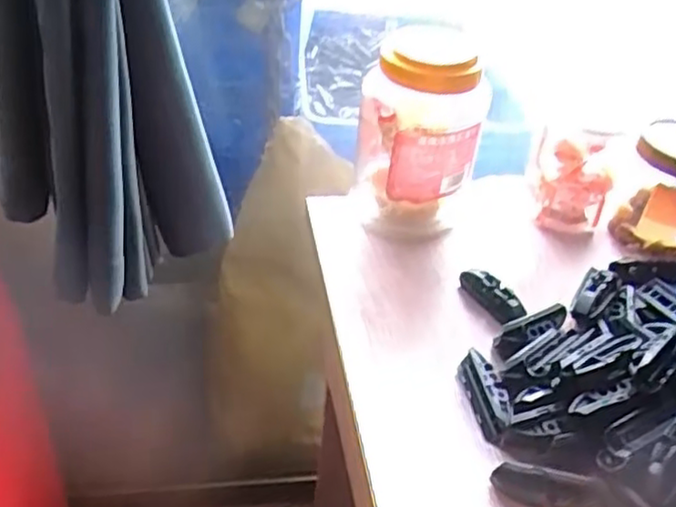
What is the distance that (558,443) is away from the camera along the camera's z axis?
450 millimetres

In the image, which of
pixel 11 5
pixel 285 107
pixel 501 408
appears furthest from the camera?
pixel 285 107

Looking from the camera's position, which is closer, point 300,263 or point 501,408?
point 501,408

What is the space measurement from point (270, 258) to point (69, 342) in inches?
14.87

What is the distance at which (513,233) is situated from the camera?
2.209 feet

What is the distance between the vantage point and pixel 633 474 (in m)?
0.426

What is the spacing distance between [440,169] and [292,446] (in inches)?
29.34

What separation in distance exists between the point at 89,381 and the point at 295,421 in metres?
0.353

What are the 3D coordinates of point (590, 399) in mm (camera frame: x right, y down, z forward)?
(166, 96, 458)

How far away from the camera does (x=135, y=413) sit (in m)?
1.199

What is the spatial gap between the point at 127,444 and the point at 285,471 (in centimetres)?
27.4

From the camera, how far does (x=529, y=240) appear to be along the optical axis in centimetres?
67.1

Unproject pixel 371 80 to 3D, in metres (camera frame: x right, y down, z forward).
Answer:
(0.028, -0.144, 0.587)

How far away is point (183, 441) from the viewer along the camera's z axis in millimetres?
1214

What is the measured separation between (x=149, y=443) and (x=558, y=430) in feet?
2.982

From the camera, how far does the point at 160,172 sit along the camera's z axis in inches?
30.78

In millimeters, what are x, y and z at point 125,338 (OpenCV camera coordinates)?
(-355, 142, 1184)

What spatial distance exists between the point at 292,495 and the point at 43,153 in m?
0.691

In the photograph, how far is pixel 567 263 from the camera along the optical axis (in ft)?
2.180

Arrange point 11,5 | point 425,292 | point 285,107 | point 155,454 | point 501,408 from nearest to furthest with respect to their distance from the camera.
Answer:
point 501,408
point 425,292
point 11,5
point 285,107
point 155,454

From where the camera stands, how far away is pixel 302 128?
1015mm

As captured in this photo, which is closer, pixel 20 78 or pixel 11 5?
pixel 11 5

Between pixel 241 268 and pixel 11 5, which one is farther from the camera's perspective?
pixel 241 268
